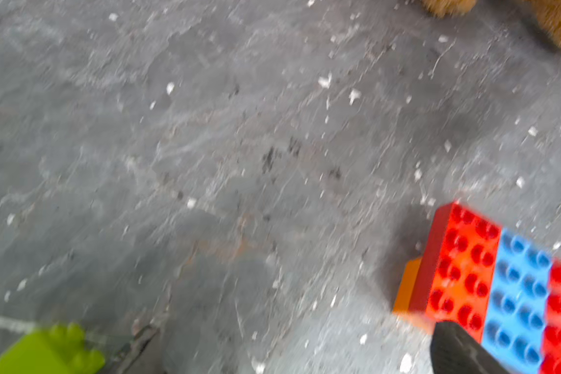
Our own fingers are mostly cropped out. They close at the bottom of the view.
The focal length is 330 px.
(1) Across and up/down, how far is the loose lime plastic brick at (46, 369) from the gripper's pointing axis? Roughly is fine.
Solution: 0.11 m left; 0.05 m down.
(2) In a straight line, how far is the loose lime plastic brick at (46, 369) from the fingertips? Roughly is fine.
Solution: 0.12 m.
